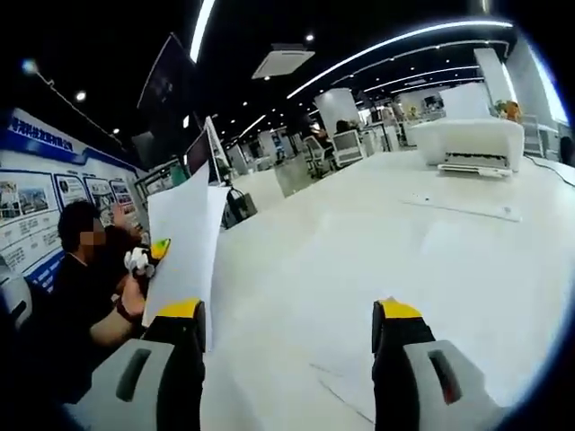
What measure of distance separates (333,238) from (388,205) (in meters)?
0.160

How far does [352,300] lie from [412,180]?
1.425 ft

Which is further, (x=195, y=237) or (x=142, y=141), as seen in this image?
(x=142, y=141)

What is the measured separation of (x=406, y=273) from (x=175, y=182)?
1.613 m

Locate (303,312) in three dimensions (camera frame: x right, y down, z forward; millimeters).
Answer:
(19, 119, 218)

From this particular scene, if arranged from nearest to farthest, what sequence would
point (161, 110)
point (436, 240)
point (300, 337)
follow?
point (300, 337) → point (436, 240) → point (161, 110)

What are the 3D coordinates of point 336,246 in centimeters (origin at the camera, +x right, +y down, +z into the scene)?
(8.6, 5.1, 32.5)

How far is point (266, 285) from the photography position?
295 mm

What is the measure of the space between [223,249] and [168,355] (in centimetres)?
46.9

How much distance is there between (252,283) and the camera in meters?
0.312

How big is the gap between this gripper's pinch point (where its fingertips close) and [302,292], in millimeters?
135

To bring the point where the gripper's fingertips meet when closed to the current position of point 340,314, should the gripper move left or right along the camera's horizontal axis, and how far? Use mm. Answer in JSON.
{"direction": "right", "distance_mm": 50}

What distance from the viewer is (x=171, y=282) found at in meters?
0.279

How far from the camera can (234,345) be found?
7.69 inches

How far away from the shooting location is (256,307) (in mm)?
252

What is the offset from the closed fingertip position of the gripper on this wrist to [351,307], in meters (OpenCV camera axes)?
(0.064, 0.051, 0.069)

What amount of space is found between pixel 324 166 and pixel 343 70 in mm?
3129

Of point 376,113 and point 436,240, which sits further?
point 376,113

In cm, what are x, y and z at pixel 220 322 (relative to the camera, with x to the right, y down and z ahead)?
(-10.1, 15.7, 23.9)

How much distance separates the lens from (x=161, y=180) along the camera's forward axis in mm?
4241

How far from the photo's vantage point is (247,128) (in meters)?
4.841

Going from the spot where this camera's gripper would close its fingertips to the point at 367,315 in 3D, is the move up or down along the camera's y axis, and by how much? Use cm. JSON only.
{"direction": "down", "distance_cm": 5.3}

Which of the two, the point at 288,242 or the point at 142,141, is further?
the point at 142,141

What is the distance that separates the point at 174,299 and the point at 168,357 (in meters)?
0.276

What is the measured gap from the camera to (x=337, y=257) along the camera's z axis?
29.7 cm

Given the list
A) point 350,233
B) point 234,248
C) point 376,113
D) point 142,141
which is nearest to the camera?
point 350,233

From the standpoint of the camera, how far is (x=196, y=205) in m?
0.294
